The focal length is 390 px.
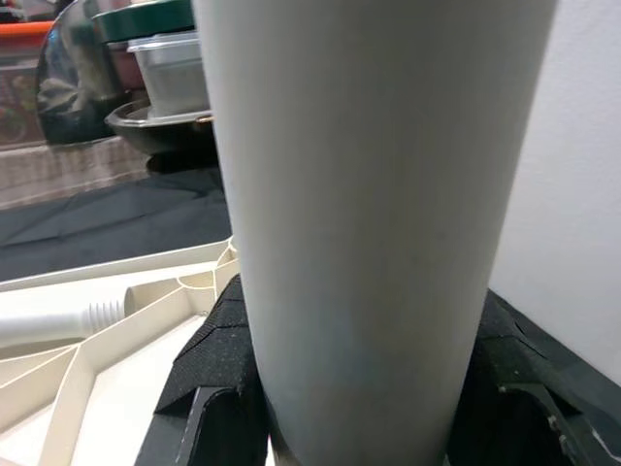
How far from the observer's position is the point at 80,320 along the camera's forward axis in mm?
321

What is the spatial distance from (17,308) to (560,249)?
1.545 feet

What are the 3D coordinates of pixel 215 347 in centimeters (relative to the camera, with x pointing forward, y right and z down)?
(6.7, -1.7, 2.1)

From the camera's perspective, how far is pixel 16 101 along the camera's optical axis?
93.9cm

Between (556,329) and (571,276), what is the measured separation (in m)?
0.053

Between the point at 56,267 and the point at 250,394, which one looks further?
the point at 56,267

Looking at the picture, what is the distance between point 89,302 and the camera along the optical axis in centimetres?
34.1

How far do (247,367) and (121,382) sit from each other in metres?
0.290

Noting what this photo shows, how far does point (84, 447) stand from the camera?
25.8 cm

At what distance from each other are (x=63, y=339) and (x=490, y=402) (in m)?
0.360

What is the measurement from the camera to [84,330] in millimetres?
321

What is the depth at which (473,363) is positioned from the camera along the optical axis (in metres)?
0.064

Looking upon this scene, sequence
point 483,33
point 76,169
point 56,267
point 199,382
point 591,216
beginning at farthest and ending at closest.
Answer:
point 76,169 > point 56,267 > point 591,216 > point 199,382 > point 483,33

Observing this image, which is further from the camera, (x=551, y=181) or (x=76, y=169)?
(x=76, y=169)

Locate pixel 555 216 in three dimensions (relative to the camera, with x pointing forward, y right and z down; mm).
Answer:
(321, 198, -7)

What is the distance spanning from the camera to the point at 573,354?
29.6 centimetres

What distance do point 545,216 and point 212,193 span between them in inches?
18.37

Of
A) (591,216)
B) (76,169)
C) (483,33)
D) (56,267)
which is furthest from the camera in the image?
(76,169)

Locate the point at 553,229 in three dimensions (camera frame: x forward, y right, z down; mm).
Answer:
(326, 199, 3)

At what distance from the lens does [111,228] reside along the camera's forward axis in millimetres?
554

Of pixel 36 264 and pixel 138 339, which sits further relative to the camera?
pixel 36 264

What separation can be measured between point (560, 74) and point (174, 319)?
36.6 cm

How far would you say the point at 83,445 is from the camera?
0.259 metres
